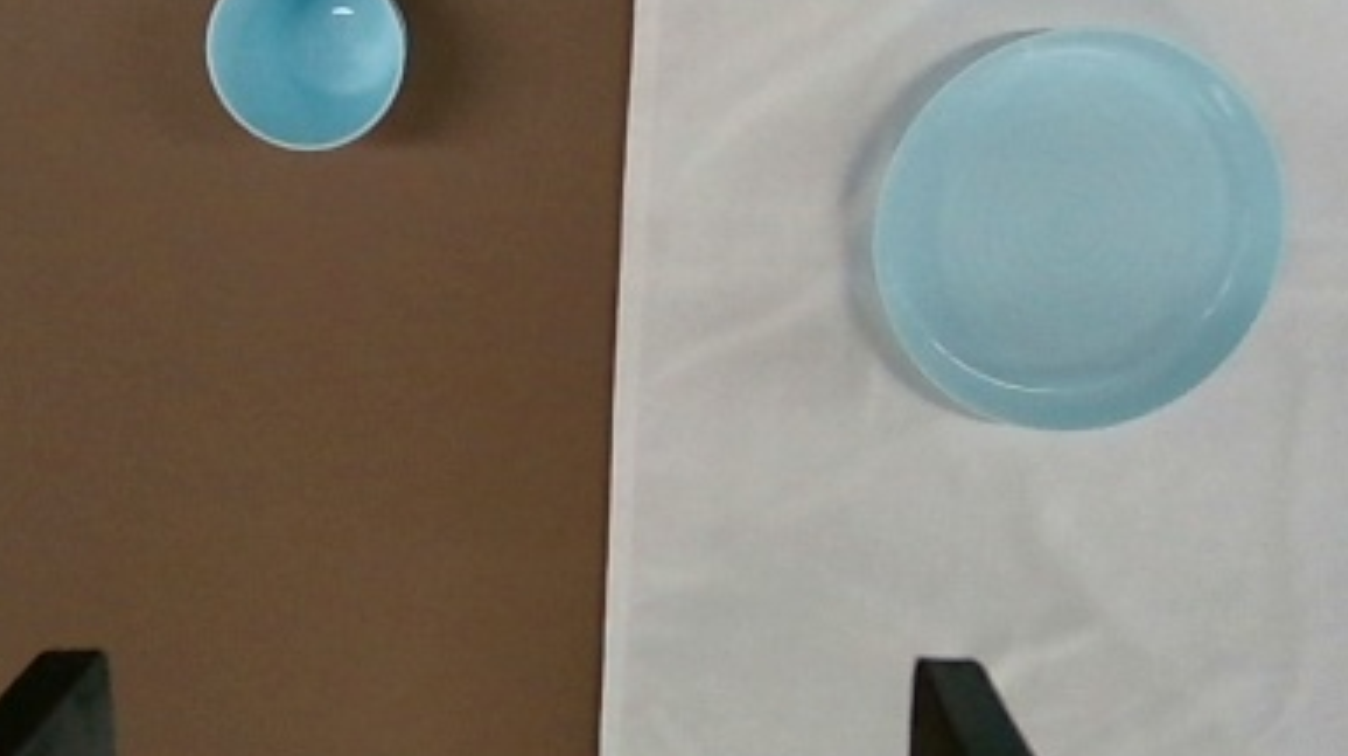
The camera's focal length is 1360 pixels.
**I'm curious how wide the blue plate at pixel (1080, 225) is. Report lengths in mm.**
186

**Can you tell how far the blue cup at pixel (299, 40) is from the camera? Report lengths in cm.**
58.2

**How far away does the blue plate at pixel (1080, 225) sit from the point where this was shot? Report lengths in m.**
0.614

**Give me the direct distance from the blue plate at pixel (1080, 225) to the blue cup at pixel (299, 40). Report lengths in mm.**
357

